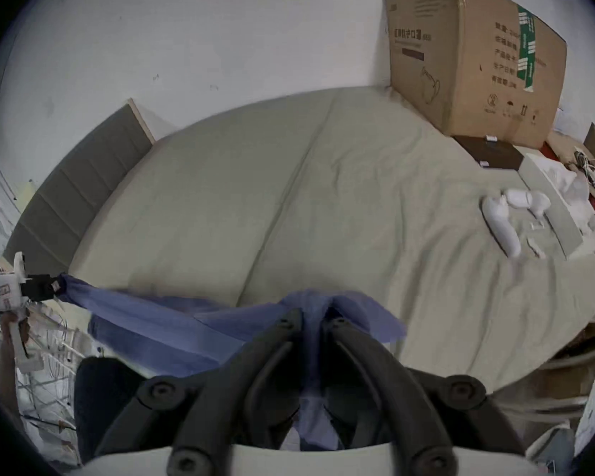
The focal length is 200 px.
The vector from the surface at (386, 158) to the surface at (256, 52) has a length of 89.1 cm.
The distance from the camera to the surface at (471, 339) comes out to 17.6 cm.
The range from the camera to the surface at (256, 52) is 70.6 cm.
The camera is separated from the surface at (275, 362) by 6.5 cm.
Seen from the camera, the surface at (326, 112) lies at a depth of 62.9 cm.
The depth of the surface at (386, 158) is 40.8 cm.
